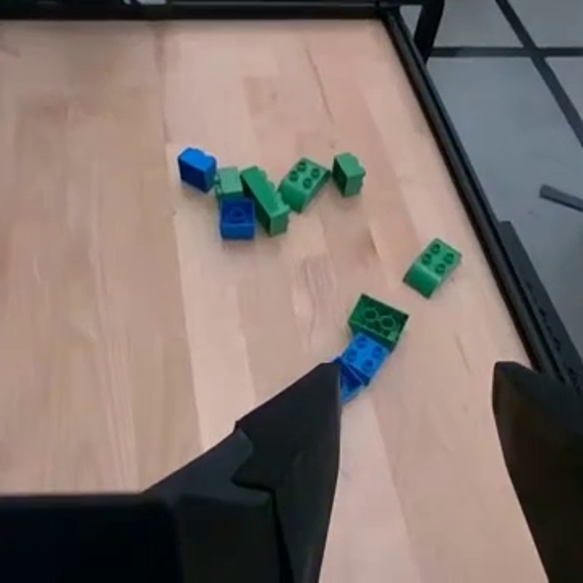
Ignoring horizontal offset, is the green block at 436,261 down or up from the green slope brick at 350,172 in the frame? -> down
If only the gripper can move, must it move right to line up with the green slope brick at 350,172? True or false? -> False
From the green block at 436,261, is the gripper toward the left or right edge of the image? -> left
